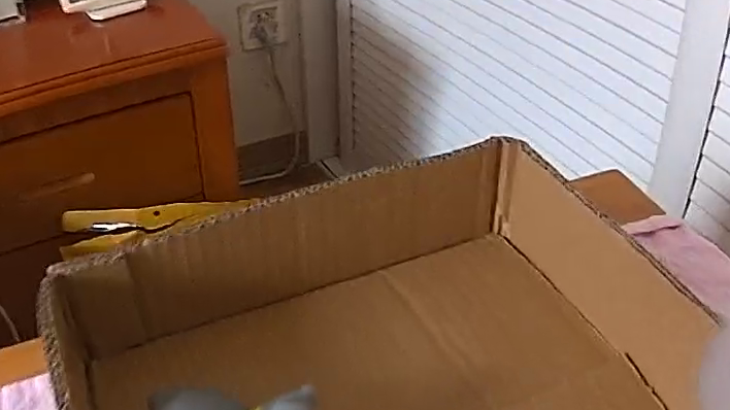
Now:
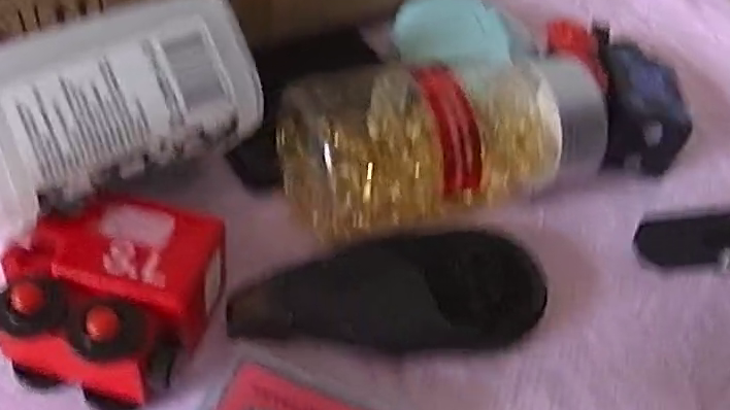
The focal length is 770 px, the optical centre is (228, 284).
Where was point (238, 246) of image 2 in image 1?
out of view
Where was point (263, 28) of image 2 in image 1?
out of view
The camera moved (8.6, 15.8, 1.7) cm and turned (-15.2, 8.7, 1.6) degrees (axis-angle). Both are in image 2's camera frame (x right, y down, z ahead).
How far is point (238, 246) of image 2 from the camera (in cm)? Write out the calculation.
In image 1: out of view, so can't triangulate
Depth ≈ 21.8 cm
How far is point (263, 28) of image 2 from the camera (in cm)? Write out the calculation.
In image 1: out of view, so can't triangulate
Depth ≈ 24.7 cm
